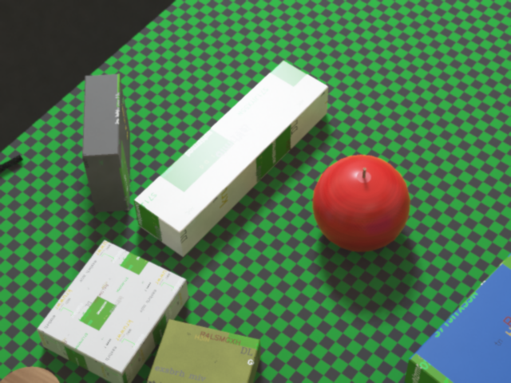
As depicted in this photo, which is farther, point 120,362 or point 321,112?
point 321,112

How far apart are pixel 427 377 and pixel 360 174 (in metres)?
0.17

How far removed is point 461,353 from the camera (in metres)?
0.72

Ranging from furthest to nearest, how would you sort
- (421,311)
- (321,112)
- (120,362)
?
1. (321,112)
2. (421,311)
3. (120,362)

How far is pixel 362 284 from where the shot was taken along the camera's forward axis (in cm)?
84.6

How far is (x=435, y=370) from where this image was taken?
71.6 cm

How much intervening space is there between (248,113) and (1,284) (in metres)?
0.24

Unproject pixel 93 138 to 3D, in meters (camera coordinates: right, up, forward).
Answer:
(-0.125, 0.041, 0.838)

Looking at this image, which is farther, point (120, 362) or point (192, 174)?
point (192, 174)

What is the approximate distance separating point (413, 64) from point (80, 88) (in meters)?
0.30

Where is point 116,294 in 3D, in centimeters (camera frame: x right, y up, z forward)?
(-10.3, -7.6, 81.2)

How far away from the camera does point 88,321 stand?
2.621 ft

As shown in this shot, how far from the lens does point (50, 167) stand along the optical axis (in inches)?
36.13

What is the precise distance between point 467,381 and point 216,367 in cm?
17.9

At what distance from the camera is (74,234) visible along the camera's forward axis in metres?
0.88

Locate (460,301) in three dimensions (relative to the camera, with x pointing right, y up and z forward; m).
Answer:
(0.157, -0.084, 0.835)

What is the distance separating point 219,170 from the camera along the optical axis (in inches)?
34.15

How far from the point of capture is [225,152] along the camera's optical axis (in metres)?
0.88

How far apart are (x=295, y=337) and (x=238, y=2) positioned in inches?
14.07

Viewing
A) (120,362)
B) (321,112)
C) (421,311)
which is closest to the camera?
(120,362)

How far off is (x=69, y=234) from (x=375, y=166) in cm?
25.2

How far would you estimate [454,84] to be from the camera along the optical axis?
963mm

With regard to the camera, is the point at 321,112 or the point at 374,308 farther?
the point at 321,112
